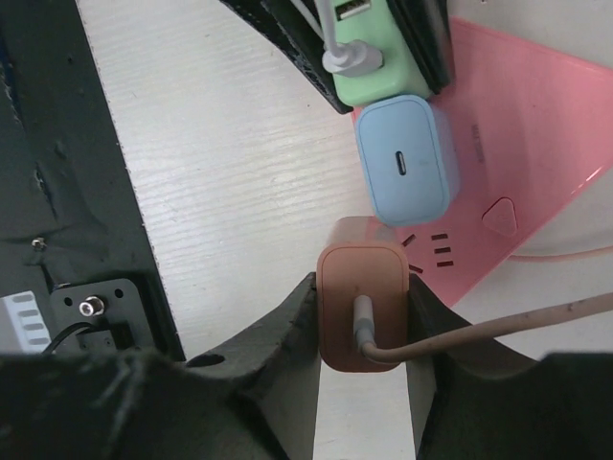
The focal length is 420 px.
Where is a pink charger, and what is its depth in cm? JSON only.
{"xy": [549, 114], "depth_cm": 17.0}
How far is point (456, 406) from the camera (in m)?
0.066
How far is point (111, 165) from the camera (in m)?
0.248
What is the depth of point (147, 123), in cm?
23.6
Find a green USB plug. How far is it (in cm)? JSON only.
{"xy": [383, 83], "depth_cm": 13.6}
